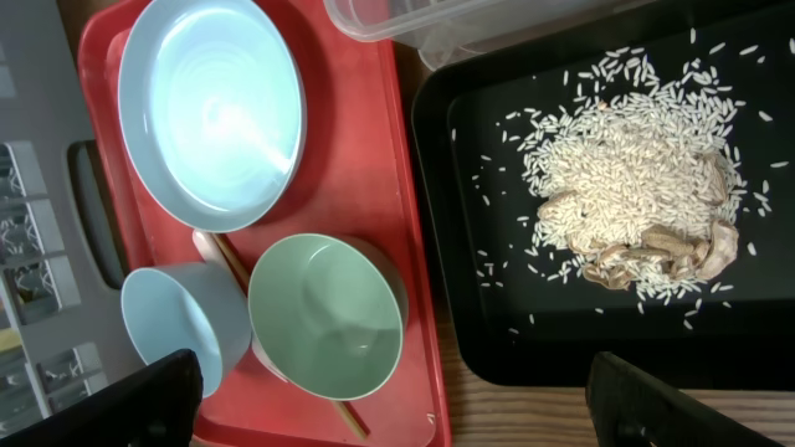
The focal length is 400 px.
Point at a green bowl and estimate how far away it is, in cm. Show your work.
Location: (327, 291)
Opposite edges: (317, 393), (336, 238)
Span in pixels = sqrt((336 - 317)^2 + (393 - 238)^2) = 156 px
Real span: about 11.2 cm
Depth = focal length * real span / span in pixels = 400 * 11.2 / 156 = 28.7 cm
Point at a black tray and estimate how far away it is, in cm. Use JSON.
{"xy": [727, 355], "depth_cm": 21.5}
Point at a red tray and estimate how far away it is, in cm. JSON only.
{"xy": [349, 196], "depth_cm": 29.6}
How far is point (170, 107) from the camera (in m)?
0.341
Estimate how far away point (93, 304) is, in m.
0.376
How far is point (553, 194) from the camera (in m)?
0.241
